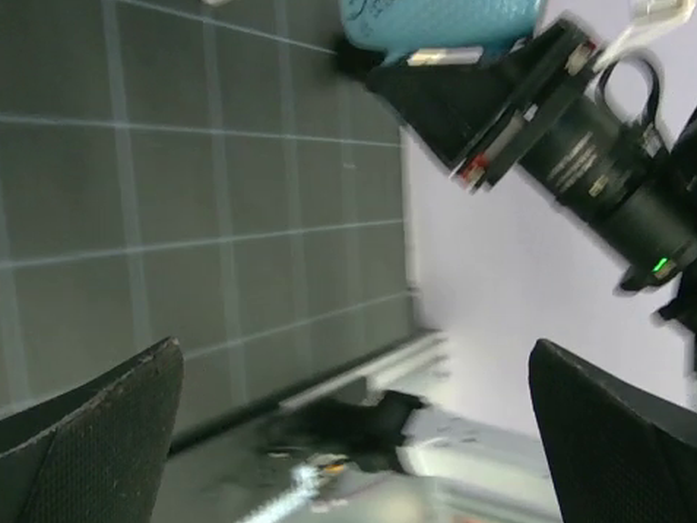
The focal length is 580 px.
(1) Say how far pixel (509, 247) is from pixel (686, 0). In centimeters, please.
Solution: around 59.9 cm
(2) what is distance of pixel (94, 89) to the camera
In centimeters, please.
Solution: around 48.9 cm
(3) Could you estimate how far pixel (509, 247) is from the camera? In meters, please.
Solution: around 0.851 m
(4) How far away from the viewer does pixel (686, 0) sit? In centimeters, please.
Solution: around 26.6 cm
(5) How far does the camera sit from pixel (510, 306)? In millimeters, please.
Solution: around 864 mm
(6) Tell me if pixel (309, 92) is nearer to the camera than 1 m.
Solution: yes
